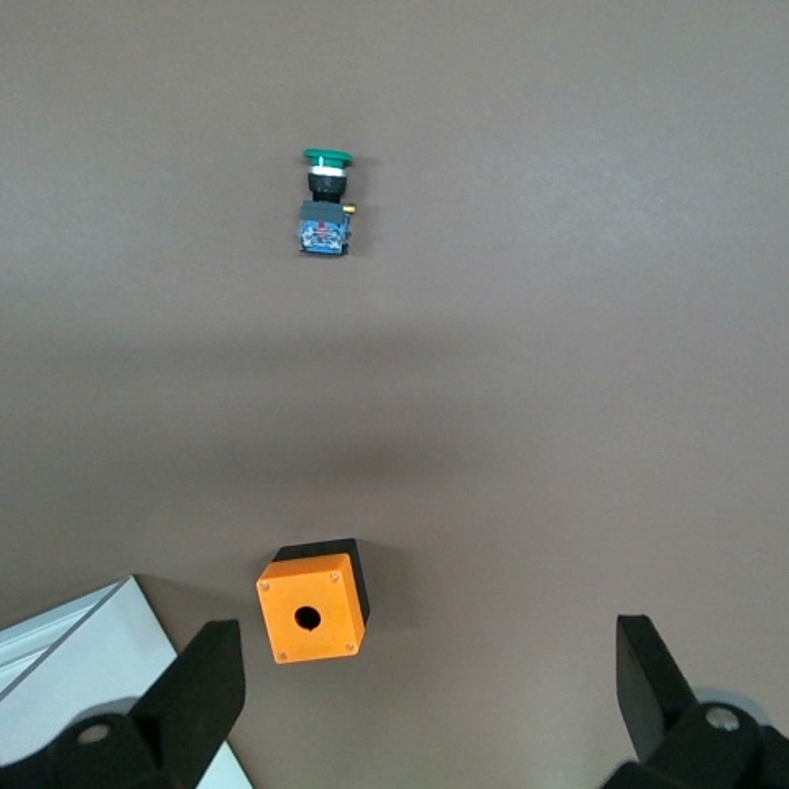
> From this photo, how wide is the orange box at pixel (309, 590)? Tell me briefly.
0.086 m or so.
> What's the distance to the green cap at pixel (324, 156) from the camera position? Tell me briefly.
Roughly 0.480 m from the viewpoint.
